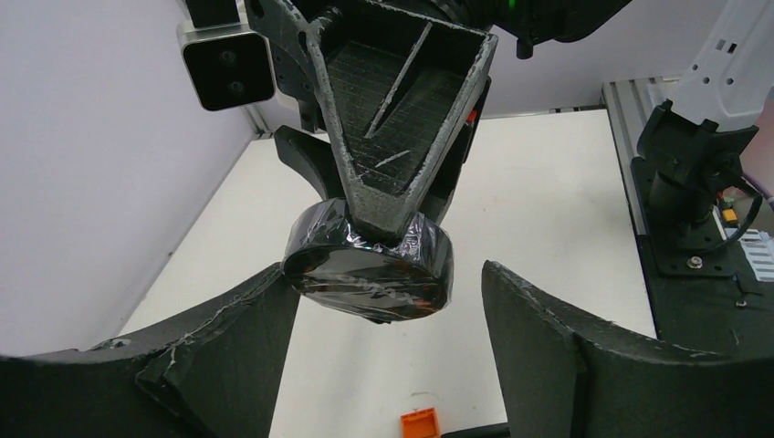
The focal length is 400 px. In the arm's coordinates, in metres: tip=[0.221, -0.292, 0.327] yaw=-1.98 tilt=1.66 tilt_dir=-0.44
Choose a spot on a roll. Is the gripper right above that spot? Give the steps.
Roll: pixel (370, 270)
Where the gripper would land: (382, 272)
Error right in the image ≈ 0.003 m
Error up in the image ≈ -0.016 m
Image right, in the arm's axes = (cos(yaw), sin(yaw)) = (cos(-1.98), sin(-1.98)) = (-0.398, -0.917)
Image up, in the arm's axes = (-sin(yaw), cos(yaw)) = (0.917, -0.398)
Move = error right × image right + error up × image up = 0.003 × (-0.398, -0.917) + (-0.016) × (0.917, -0.398) = (-0.016, 0.004) m
Target = tip + move = (0.221, -0.292) + (-0.016, 0.004) = (0.205, -0.288) m
Length of the move = √((-0.016)² + 0.004²) = 0.016 m
Lined up (within 0.02 m)? 0.016 < 0.02, so yes
